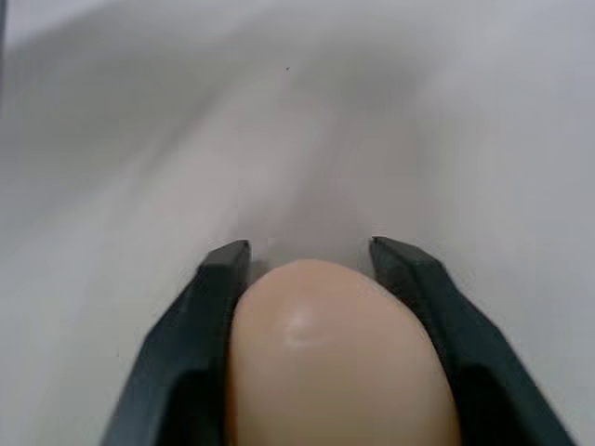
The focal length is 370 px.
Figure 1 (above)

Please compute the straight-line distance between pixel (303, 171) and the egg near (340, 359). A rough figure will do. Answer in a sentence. Measured point to point, pixel (303, 171) and the egg near (340, 359) are 69 millimeters apart.
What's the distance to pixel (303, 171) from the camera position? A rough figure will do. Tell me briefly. Measured from the camera, pixel (303, 171) is 118 millimeters away.
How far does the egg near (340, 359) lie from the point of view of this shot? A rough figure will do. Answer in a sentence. The estimated depth of the egg near (340, 359) from the camera is 61 millimeters.
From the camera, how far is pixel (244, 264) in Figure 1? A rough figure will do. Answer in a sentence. From the lens, pixel (244, 264) in Figure 1 is about 84 millimeters away.
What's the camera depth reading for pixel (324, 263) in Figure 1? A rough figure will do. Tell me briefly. Pixel (324, 263) in Figure 1 sits 73 millimeters from the camera.
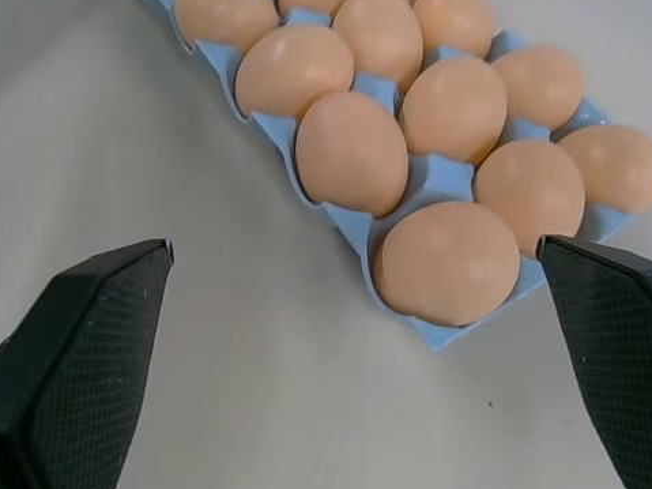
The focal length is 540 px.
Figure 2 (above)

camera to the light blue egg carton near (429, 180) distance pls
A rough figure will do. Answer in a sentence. In this image, the depth of the light blue egg carton near (429, 180) is roughly 200 millimeters.
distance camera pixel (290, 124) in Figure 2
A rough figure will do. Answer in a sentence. The z-distance from the camera to pixel (290, 124) in Figure 2 is 204 millimeters.
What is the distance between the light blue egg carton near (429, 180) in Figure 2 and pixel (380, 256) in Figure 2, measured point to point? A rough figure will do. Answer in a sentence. The actual distance between the light blue egg carton near (429, 180) in Figure 2 and pixel (380, 256) in Figure 2 is close to 38 millimeters.
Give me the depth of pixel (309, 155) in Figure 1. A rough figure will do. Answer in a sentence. The estimated depth of pixel (309, 155) in Figure 1 from the camera is 121 millimeters.
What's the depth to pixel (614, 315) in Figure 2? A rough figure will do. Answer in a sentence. Seen from the camera, pixel (614, 315) in Figure 2 lies at a depth of 78 millimeters.
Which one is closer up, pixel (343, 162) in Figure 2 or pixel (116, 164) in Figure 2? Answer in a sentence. When pixel (343, 162) in Figure 2 and pixel (116, 164) in Figure 2 are compared by distance to the camera, the closer is pixel (343, 162) in Figure 2.
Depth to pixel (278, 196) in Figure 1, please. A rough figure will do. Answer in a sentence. Along the camera's viewing axis, pixel (278, 196) in Figure 1 is 114 millimeters out.
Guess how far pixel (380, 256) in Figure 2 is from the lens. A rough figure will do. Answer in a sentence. Along the camera's viewing axis, pixel (380, 256) in Figure 2 is 186 millimeters out.
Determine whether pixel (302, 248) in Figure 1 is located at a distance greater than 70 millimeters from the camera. yep
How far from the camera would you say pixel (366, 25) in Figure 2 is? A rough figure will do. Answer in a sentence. The distance from the camera to pixel (366, 25) in Figure 2 is 227 millimeters.
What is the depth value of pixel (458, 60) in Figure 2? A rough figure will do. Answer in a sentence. Pixel (458, 60) in Figure 2 has a depth from the camera of 215 millimeters.
